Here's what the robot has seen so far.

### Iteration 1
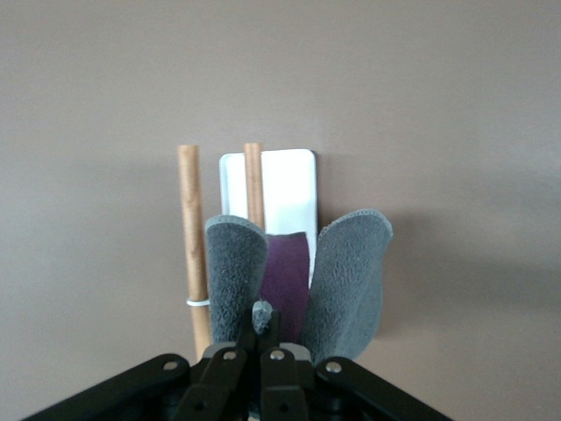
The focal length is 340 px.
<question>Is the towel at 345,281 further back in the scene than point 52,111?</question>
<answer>No</answer>
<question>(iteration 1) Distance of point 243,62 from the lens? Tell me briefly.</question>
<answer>Looks like 360 mm.</answer>

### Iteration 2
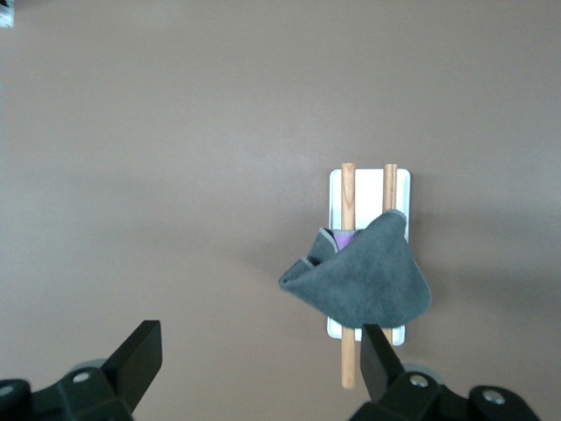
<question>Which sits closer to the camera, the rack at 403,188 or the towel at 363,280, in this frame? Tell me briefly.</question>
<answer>The towel, I think.</answer>
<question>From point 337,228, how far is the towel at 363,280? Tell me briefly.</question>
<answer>It's about 140 mm.</answer>

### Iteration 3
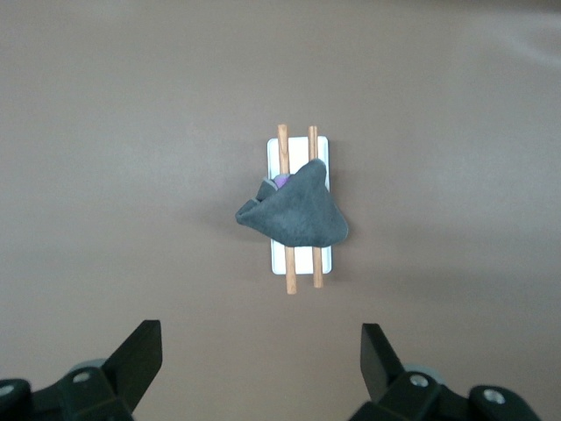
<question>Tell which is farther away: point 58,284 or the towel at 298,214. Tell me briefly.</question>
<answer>Point 58,284 lies farther out.</answer>
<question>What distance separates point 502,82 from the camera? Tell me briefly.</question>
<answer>Looks like 572 mm.</answer>
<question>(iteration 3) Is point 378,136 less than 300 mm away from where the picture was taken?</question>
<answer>No</answer>
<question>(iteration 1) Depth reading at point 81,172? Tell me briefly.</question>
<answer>445 mm or so.</answer>
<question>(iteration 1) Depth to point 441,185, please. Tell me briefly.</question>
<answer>Around 317 mm.</answer>
